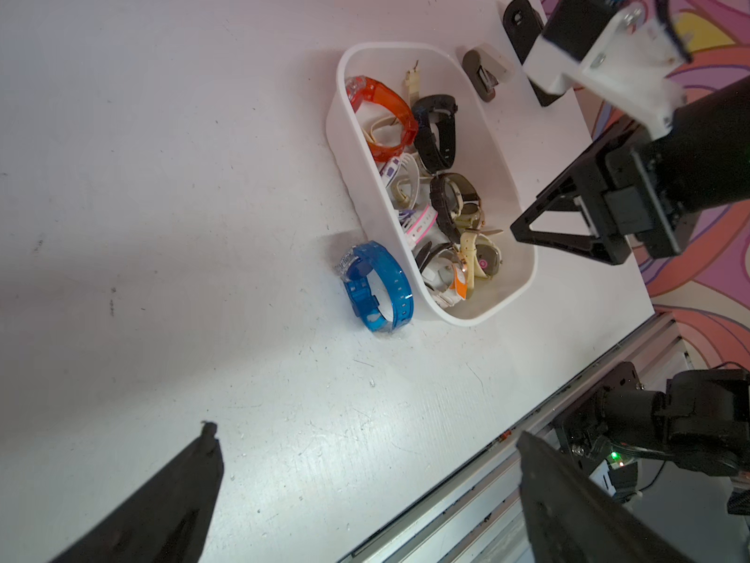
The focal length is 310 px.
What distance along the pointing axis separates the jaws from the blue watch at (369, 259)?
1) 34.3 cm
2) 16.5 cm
2)
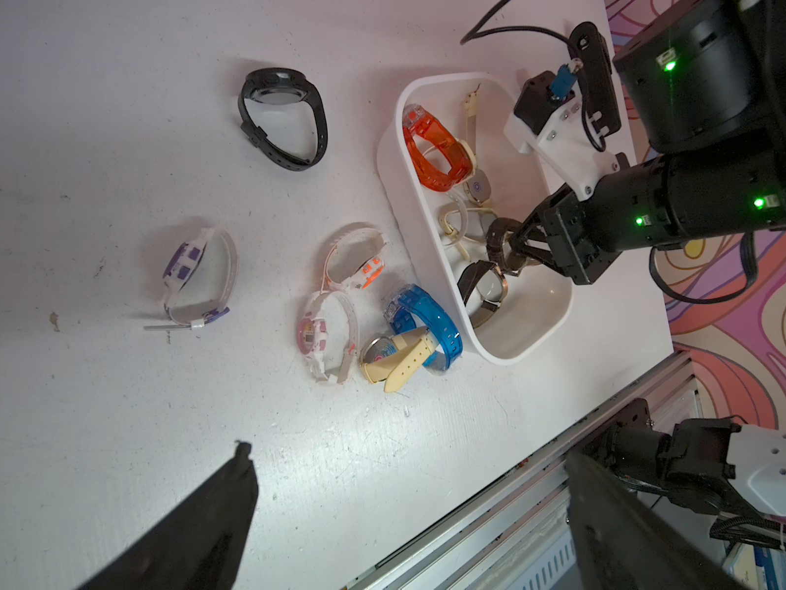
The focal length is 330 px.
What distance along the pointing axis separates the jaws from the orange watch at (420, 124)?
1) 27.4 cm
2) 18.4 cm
1)
